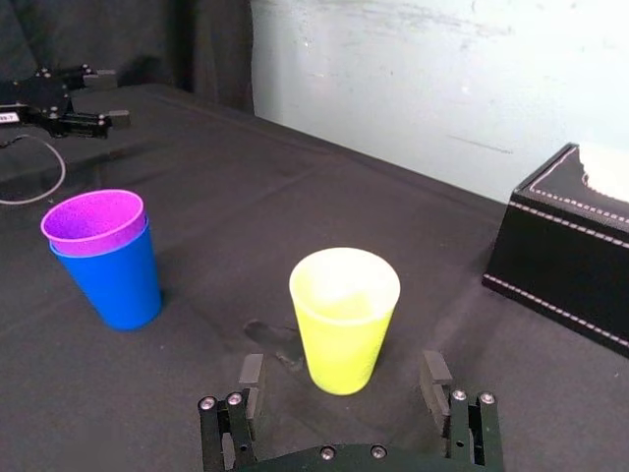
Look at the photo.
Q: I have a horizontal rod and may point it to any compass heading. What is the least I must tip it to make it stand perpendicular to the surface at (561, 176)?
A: Approx. 89°.
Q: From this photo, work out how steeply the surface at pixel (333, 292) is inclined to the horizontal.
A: Approx. 86°.
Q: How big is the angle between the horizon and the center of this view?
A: Approx. 36°.
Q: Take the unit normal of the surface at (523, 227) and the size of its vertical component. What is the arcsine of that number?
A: Approx. 1°.
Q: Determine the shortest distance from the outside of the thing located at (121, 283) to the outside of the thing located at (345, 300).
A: Approx. 11.3 cm.
